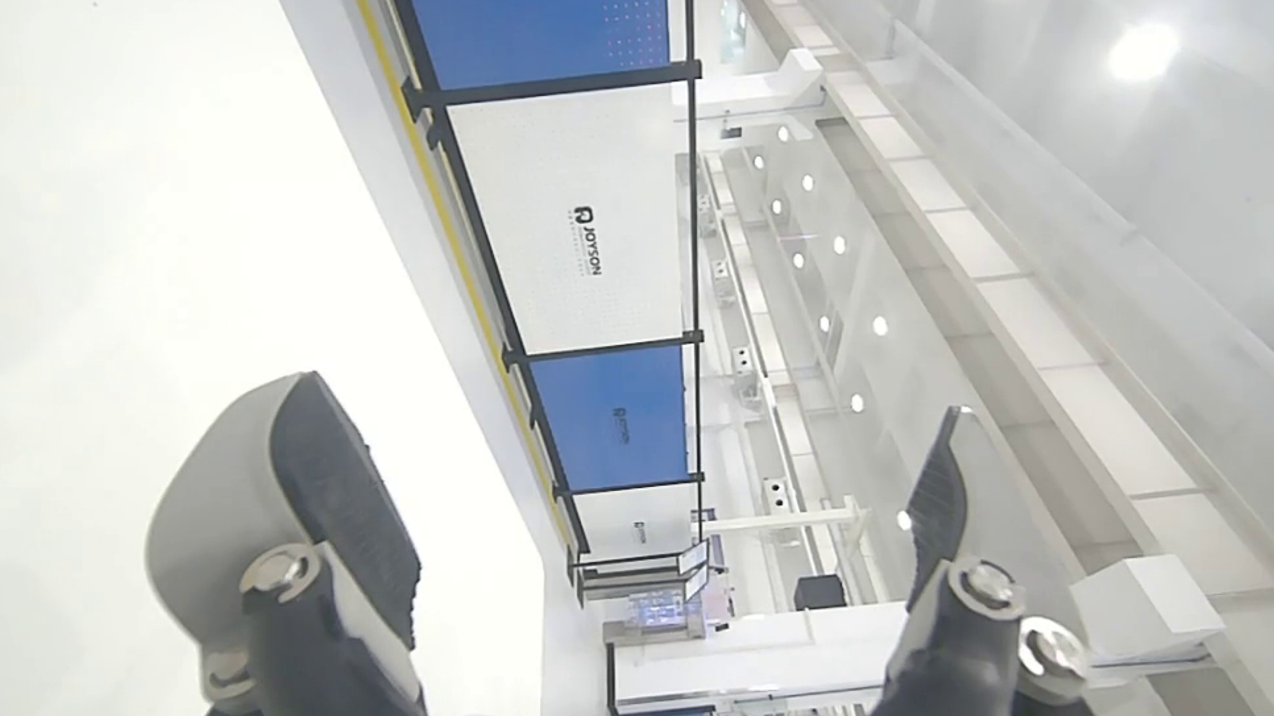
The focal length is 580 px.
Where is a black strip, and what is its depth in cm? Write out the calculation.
Pixel: (679, 76)
Endpoints: (422, 104), (702, 66)
Apparent size = sqrt((702 - 422)**2 + (104 - 66)**2) = 283 px
Physical size ~ 89.8 cm
Distance from the camera = focal length * physical size / apparent size = 580 * 89.8 / 283 = 184.0 cm
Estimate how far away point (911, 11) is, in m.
4.884
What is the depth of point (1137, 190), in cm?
340.2
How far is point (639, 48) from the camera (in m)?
1.771
